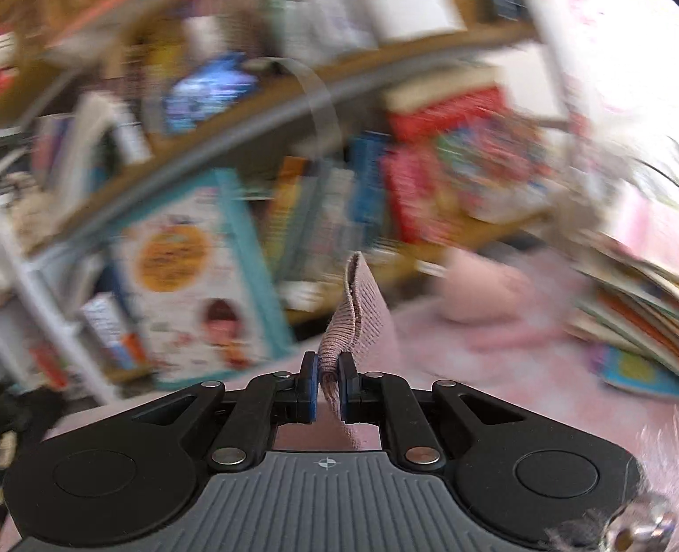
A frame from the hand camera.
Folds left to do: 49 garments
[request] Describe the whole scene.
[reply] A dark two-fingered gripper holds up a fold of pink ribbed fabric above a pale pink surface. Behind it are blurry, tilted shelves packed with books and other items, including a large book with a teal border. More books or papers are stacked on the right.
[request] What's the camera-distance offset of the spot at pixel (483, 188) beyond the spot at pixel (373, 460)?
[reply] 391 mm
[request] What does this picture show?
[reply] A black and grey gripper pinches a piece of pink ribbed fabric in front of cluttered shelves of books.
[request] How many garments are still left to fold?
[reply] 49 garments
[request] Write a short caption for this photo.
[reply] A gripper lifts pink fabric near crowded bookshelves.
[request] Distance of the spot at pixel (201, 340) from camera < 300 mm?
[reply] no
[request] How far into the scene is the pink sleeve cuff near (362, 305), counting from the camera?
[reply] 156 mm
